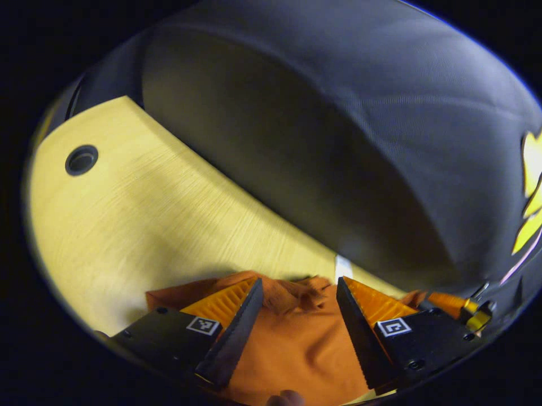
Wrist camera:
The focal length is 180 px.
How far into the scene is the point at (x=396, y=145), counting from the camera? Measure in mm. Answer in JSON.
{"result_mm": 115}
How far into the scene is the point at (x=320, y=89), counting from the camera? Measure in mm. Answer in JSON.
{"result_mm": 106}
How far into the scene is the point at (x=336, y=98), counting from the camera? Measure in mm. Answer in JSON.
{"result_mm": 108}
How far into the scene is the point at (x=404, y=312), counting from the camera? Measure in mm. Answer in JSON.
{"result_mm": 63}
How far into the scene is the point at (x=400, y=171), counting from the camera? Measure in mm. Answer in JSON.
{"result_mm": 128}
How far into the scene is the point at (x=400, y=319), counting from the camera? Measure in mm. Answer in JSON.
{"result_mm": 51}
